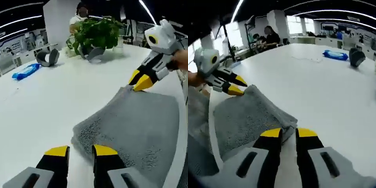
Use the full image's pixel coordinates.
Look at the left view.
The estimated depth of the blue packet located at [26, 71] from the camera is 18.4 inches.
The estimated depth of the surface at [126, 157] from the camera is 4.1 inches.
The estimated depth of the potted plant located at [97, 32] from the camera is 19.7 inches.
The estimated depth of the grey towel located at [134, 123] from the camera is 5.7 inches.
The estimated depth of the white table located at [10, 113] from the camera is 8.5 inches.
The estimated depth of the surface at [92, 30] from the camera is 19.6 inches.
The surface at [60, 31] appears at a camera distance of 102.8 inches.
